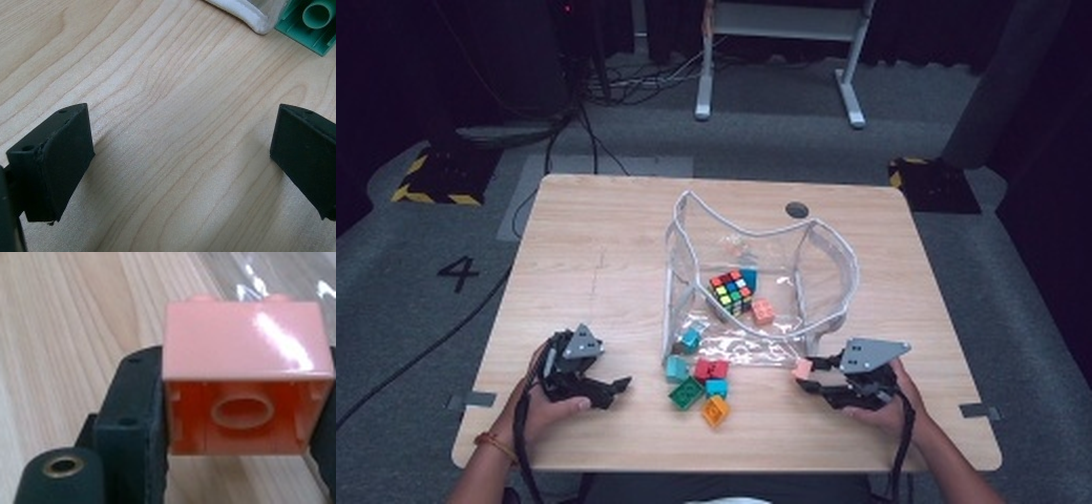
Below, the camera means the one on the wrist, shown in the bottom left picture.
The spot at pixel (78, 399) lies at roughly 14.3 centimeters from the camera.
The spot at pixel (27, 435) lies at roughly 13.7 centimeters from the camera.
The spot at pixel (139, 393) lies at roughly 8.2 centimeters from the camera.
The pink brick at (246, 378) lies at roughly 8.3 centimeters from the camera.
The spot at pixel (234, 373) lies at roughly 8.3 centimeters from the camera.
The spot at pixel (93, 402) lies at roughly 14.3 centimeters from the camera.
